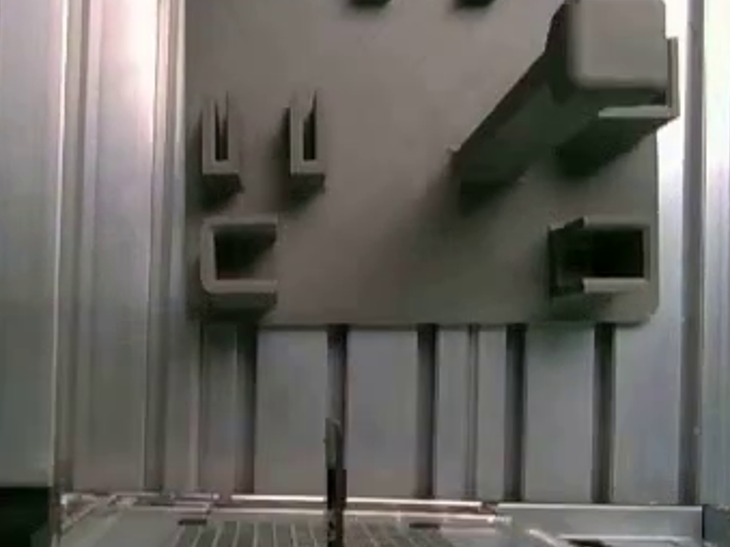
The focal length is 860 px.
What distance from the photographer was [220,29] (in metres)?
0.38

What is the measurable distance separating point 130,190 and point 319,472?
14.9cm

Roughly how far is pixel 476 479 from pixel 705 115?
0.19 meters

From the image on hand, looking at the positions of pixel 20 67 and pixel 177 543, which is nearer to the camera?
pixel 177 543

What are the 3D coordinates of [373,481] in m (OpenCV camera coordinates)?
(0.004, 0.091, 0.369)

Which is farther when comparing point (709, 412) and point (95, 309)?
point (709, 412)

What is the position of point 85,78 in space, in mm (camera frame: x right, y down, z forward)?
(-123, -85, 377)

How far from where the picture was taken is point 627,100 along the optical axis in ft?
0.85

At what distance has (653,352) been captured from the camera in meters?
0.39

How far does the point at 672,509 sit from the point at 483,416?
3.57 inches

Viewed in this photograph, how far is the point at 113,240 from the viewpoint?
37.0 cm

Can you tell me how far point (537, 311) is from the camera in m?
0.38

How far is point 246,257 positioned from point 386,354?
0.248 ft

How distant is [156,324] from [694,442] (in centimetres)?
24.5

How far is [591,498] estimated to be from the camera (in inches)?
14.96

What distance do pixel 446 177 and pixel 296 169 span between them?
0.07 metres

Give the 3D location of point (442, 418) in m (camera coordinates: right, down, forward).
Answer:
(0.034, 0.064, 0.376)

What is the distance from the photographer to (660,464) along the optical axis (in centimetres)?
38.5

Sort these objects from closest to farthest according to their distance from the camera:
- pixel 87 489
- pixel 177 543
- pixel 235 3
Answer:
pixel 177 543 → pixel 87 489 → pixel 235 3

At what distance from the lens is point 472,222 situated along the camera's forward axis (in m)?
0.38

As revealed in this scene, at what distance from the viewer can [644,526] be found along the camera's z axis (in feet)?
1.21

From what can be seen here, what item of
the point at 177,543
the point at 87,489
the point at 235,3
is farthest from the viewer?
the point at 235,3

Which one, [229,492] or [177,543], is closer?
[177,543]
